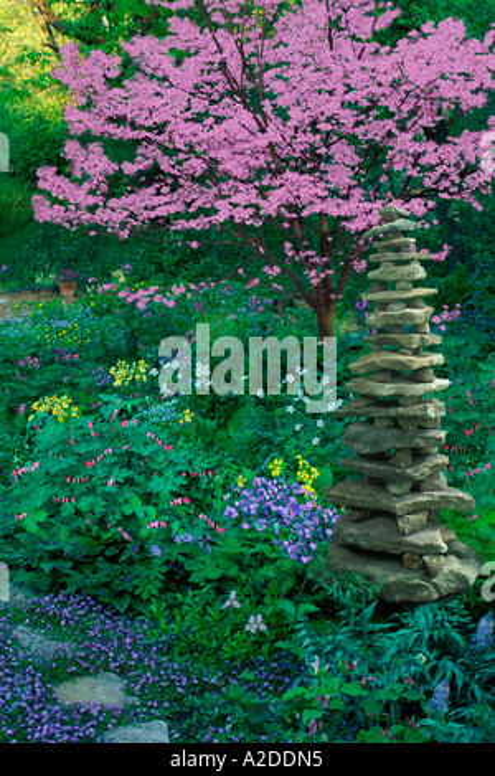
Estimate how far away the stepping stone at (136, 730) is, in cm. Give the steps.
Endpoints: (104, 734), (168, 733)
Actual span ≈ 32.0 cm
Apparent span = √((168 − 104)² + (734 − 733)²) = 64 px
Focal length ≈ 780 px
Depth = focal length × actual span ÷ apparent span = 780 × 32.0 ÷ 64 = 390.0 cm
